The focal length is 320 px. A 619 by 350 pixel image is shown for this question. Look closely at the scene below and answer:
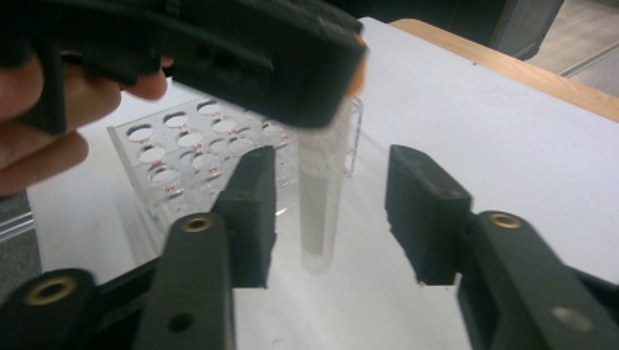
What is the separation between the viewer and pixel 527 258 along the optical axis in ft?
0.200

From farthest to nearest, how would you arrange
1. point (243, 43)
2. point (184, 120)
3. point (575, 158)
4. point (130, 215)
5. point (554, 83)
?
point (554, 83)
point (575, 158)
point (130, 215)
point (184, 120)
point (243, 43)

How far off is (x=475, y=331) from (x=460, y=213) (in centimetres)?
2.7

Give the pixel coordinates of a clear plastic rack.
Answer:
(181,156)

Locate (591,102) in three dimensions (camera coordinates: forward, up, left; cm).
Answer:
(38.3, 8.8, -34.4)

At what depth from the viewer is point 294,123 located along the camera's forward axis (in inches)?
2.94

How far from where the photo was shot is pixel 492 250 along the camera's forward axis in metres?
0.064

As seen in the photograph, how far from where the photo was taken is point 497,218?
7.4 centimetres

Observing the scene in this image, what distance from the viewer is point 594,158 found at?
0.287 metres

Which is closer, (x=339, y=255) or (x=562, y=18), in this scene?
(x=339, y=255)

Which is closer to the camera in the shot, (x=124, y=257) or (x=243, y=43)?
(x=243, y=43)

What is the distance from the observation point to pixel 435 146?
299 millimetres

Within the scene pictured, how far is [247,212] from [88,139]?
0.310 metres

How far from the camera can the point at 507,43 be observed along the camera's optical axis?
4.713ft

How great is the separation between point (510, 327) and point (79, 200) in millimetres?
298

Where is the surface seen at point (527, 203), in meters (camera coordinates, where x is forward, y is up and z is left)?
(0.252, -0.023, -0.175)

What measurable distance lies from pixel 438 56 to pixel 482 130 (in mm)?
158

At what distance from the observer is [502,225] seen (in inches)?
2.80
